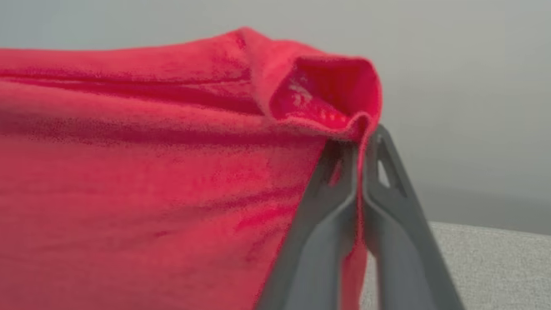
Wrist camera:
The z-distance from the camera to pixel column 416, row 86 is 45.8 centimetres.
In the comparison between pixel column 511, row 178 and pixel column 482, row 2, the closer to the camera is pixel column 482, row 2.
Of pixel column 468, row 108 and pixel column 449, row 167, the more remote from the camera is pixel column 449, row 167.
Pixel column 479, row 159 lies at roughly 52.0 centimetres from the camera.
Measured from the camera, pixel column 428, row 92 is 45.8 centimetres away.
